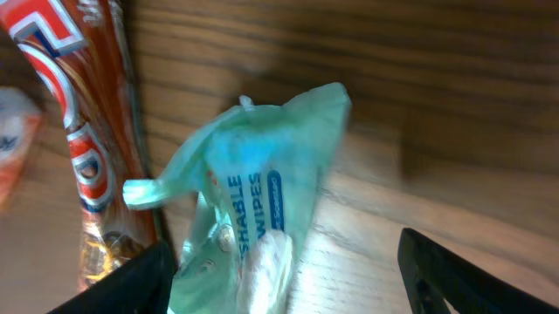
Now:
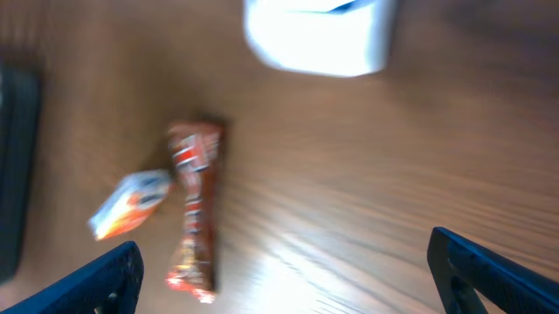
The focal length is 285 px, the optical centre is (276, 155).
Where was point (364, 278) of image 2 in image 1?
[480, 229]
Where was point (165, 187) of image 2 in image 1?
[12, 117]
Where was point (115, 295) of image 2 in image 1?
on the gripper
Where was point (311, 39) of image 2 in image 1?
out of view
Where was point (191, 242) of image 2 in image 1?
[95, 226]
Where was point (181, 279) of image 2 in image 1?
hidden
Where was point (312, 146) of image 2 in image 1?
out of view
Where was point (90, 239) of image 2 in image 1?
out of view
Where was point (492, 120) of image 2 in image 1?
out of view
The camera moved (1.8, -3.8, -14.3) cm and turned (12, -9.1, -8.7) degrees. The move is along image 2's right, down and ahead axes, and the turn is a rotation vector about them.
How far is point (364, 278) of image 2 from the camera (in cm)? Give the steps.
Match in image 1: (480, 229)
Lens distortion: small
Without the rotation = (480, 229) rotated by (-12, 9.1, 8.7) degrees = (562, 358)
Shift in x = 562 - 364 = 198 px
Pixels from centre = 562 - 276 = 286 px
Depth = (focal length × move right - pixels from centre × move ahead) / shift = (285 × 1.8 - 286 × (-14.3)) / 198 = (513 - (-4089.8)) / 198 = 4602.8 / 198 = 23.2 cm
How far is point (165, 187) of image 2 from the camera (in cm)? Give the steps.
Match in image 1: (12, 117)
Lens distortion: small
Without the rotation = (12, 117) rotated by (-12, 9.1, 8.7) degrees = (92, 147)
Shift in x = 92 - 165 = -73 px
Pixels from centre = 92 - 276 = -184 px
Depth = (focal length × move right - pixels from centre × move ahead) / shift = (285 × 1.8 - (-184) × (-14.3)) / (-73) = (513 - 2631.2) / (-73) = -2118.2 / (-73) = 29.0 cm
